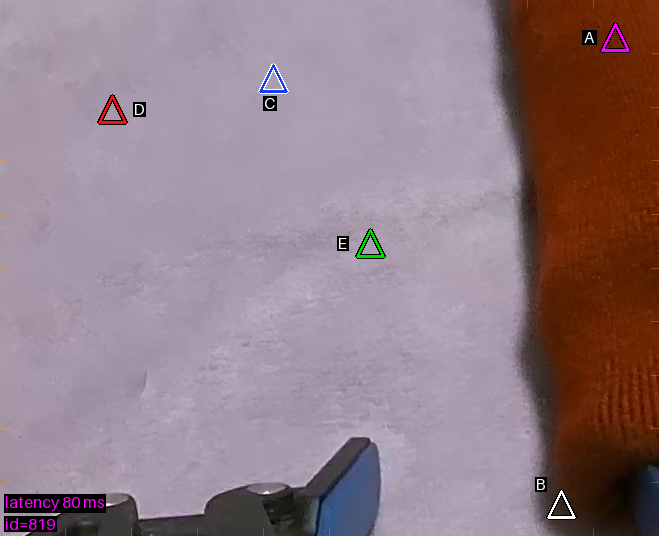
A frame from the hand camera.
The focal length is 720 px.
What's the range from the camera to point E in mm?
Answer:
About 207mm.
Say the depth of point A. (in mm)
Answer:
I'd say 178mm.
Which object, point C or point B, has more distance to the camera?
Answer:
I'd go with point C.
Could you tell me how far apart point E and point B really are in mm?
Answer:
I'd say 90mm.
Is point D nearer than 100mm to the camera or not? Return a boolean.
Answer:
false
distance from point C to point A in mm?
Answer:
~121mm
